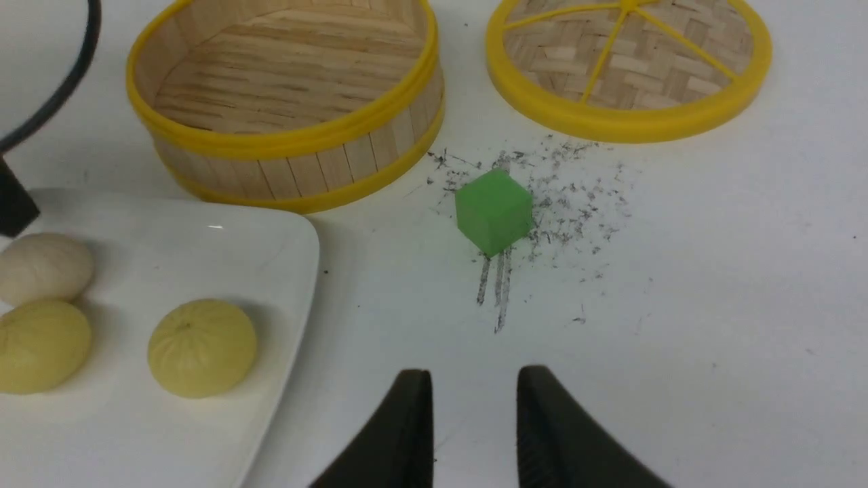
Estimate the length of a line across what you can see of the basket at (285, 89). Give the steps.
Actual size ≈ 20.5 cm
Edges: (133, 106), (442, 106)
Apparent size = 442 - 133 = 309 px
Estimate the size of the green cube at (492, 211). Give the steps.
Actual size ≈ 4.9 cm
Edges: (462, 232), (525, 190)
Apparent size = √((525 - 462)² + (232 - 190)²) = 76 px
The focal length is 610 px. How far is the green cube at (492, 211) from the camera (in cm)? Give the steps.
Depth = focal length · actual size / apparent size = 610 · 4.9 / 76 = 39.3 cm
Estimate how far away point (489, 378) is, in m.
0.333
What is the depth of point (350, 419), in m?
0.323
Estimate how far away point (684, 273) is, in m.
0.367
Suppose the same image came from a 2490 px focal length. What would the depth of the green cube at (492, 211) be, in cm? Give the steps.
Depth = focal length · actual size / apparent size = 2490 · 4.9 / 76 = 160.5 cm
